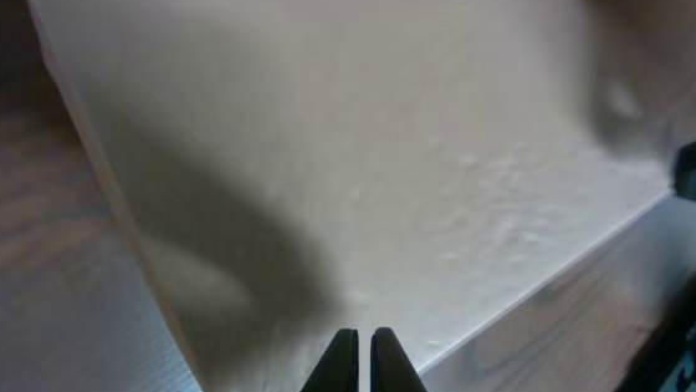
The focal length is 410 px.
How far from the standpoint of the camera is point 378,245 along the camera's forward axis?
9.88 inches

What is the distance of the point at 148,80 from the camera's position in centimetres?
19.1

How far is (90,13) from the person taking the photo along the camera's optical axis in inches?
7.13

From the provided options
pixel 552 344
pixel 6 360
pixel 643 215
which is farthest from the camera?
pixel 643 215

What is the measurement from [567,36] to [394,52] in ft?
0.61

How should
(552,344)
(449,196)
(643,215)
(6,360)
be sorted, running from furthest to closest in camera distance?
(643,215) > (552,344) > (449,196) > (6,360)

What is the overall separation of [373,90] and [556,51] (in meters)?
0.19

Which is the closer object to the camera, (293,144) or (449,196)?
(293,144)

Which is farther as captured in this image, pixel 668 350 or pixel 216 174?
pixel 668 350

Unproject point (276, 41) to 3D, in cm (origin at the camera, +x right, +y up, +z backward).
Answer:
(-3.7, 8.1, -21.5)

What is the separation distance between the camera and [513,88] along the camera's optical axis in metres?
0.31

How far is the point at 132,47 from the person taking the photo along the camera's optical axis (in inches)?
7.38

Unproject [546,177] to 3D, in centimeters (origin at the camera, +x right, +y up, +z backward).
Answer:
(16.7, 1.6, -33.4)

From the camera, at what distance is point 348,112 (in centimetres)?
23.8

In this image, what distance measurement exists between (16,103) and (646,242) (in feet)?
1.68

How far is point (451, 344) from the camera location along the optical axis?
29.0 centimetres

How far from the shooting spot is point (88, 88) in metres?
0.18

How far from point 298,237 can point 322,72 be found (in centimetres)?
9.3

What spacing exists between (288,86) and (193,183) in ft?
0.23

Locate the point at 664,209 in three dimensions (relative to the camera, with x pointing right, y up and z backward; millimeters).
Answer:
(337, -14, -414)

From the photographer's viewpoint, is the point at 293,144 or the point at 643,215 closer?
the point at 293,144

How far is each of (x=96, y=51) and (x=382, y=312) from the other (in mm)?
203

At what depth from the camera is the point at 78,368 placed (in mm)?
192
